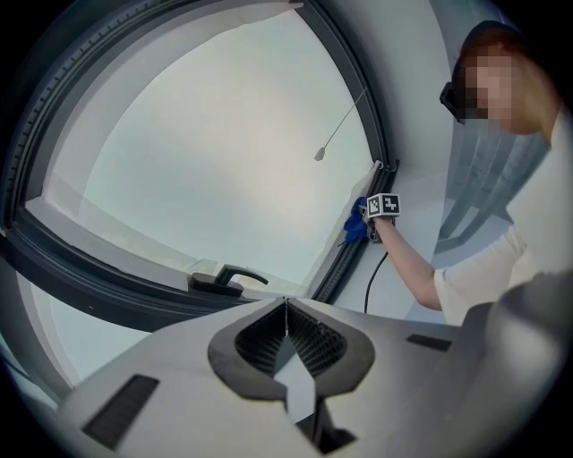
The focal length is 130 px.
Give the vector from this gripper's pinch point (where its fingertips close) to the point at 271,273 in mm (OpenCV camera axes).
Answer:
(-48, 74, 276)

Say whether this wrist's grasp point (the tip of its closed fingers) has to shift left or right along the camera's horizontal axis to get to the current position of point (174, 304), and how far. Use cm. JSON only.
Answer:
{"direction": "left", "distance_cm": 19.1}

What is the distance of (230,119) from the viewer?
19.7 cm

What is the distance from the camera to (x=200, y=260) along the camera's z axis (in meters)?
0.251

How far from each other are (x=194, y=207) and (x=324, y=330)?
26.0 cm

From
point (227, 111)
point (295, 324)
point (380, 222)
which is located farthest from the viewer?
point (380, 222)

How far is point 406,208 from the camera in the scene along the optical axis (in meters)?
0.465

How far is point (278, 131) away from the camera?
0.850ft

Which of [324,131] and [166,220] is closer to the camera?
[166,220]

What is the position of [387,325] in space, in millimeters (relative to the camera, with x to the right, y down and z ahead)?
(55, 52, 54)

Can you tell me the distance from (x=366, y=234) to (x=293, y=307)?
1.700 feet

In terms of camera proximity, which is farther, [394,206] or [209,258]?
[394,206]

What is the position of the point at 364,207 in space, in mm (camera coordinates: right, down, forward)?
(310, -91, 480)

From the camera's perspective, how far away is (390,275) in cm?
41.2

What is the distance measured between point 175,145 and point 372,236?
23.56 inches

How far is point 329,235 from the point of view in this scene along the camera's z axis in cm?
50.8

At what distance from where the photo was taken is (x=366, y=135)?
45.8cm

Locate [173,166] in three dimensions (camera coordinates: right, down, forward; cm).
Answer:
(-18.5, -10.5, 17.3)

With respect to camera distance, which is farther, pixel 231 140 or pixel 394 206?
pixel 394 206

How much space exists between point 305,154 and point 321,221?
22.2cm

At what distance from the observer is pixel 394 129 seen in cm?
42.3

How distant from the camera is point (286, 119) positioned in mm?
257

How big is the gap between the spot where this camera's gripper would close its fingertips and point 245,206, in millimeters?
216

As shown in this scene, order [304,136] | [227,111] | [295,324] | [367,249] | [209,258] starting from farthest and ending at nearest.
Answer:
1. [367,249]
2. [304,136]
3. [209,258]
4. [227,111]
5. [295,324]

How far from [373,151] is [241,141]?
59.4 centimetres

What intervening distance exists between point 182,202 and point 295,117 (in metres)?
0.309

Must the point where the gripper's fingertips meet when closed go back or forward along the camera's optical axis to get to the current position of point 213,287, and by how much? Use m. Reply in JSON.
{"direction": "forward", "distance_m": 0.126}
